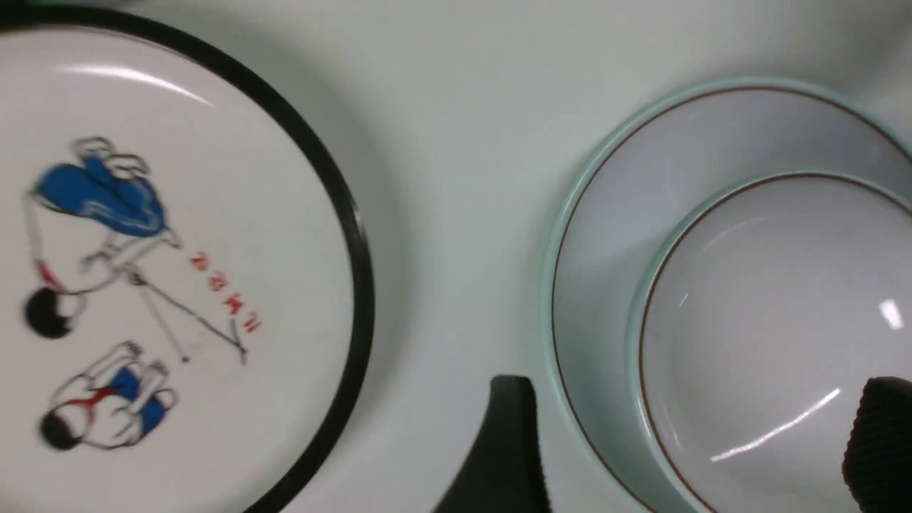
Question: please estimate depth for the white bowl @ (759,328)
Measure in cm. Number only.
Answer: 26.2

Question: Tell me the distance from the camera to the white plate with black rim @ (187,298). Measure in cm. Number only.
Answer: 22.9

